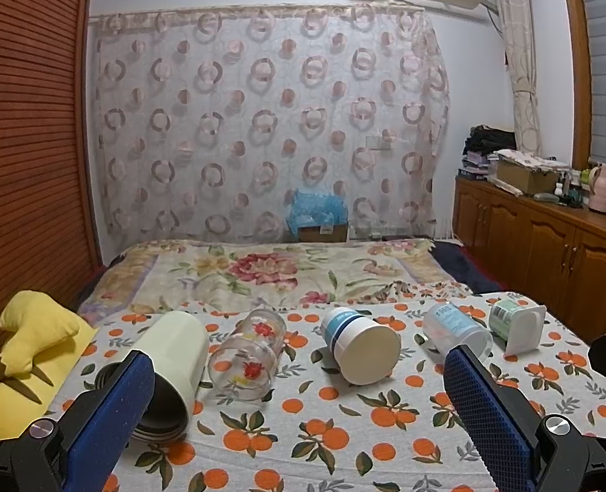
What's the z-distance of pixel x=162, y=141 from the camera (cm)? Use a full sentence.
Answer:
From the lens, pixel x=162, y=141 is about 208.1 centimetres away.
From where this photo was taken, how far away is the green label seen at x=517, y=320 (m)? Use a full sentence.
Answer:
The estimated depth of the green label seen at x=517, y=320 from the camera is 0.386 metres.
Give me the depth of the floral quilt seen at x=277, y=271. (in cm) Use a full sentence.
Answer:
From the lens, the floral quilt seen at x=277, y=271 is about 135.3 centimetres away.
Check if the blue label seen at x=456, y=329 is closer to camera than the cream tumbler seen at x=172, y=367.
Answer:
No
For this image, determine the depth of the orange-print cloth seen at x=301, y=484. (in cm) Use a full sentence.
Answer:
From the viewpoint of this photo, the orange-print cloth seen at x=301, y=484 is 24.5 centimetres away.
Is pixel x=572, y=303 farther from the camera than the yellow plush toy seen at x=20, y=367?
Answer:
Yes
